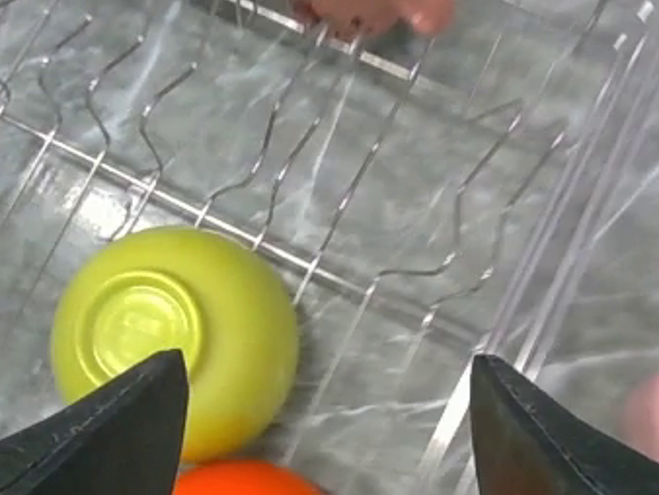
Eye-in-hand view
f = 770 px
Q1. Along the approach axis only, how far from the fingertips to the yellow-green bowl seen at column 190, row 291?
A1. around 11.1 cm

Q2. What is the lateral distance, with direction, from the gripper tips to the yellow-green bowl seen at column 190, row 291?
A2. 6.0 cm left

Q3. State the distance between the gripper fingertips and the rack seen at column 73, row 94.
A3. around 32.9 cm

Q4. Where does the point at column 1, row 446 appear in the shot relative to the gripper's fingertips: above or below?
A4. below

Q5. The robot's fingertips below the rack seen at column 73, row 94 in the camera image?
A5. yes

